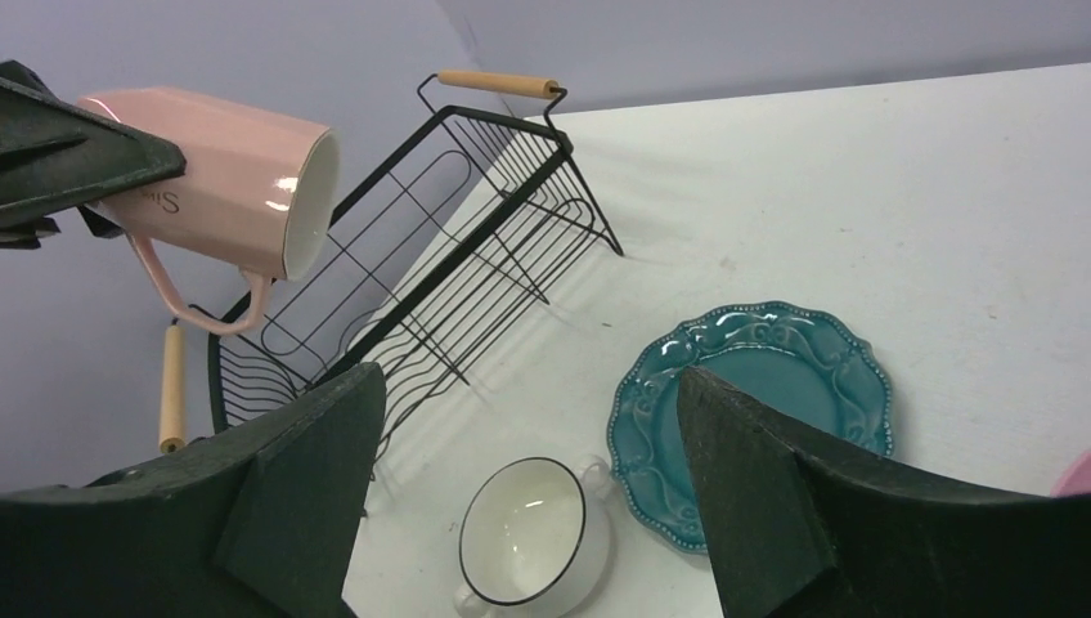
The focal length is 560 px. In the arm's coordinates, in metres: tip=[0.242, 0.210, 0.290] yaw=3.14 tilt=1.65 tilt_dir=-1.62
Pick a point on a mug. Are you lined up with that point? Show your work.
Mug: pixel (535, 522)
Spot straight below the gripper: below the image
Error right in the image ≈ -0.166 m
Error up in the image ≈ 0.109 m
Image right, in the arm's axes = (cos(yaw), sin(yaw)) = (cos(3.14), sin(3.14)) = (-1.000, 0.002)
Image up, in the arm's axes = (-sin(yaw), cos(yaw)) = (-0.002, -1.000)
Move = error right · image right + error up · image up = -0.166 · (-1.000, 0.002) + 0.109 · (-0.002, -1.000) = (0.166, -0.109) m
New position = tip + move = (0.242, 0.210) + (0.166, -0.109) = (0.408, 0.101) m
Distance to move = √(0.166² + (-0.109)²) = 0.199 m
Lined up (within 0.02 m)? 0.199 ≥ 0.02, so no
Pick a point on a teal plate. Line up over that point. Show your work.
Teal plate: pixel (779, 348)
Spot straight below the gripper: below the image
Error right in the image ≈ 0.058 m
Error up in the image ≈ 0.192 m
Image right, in the arm's axes = (cos(yaw), sin(yaw)) = (cos(3.14), sin(3.14)) = (-1.000, 0.002)
Image up, in the arm's axes = (-sin(yaw), cos(yaw)) = (-0.002, -1.000)
Move = error right · image right + error up · image up = 0.058 · (-1.000, 0.002) + 0.192 · (-0.002, -1.000) = (-0.058, -0.192) m
New position = tip + move = (0.242, 0.210) + (-0.058, -0.192) = (0.184, 0.018) m
Distance to move = √((-0.058)² + (-0.192)²) = 0.201 m
Lined up before moving (within 0.02 m)? 0.201 ≥ 0.02, so no
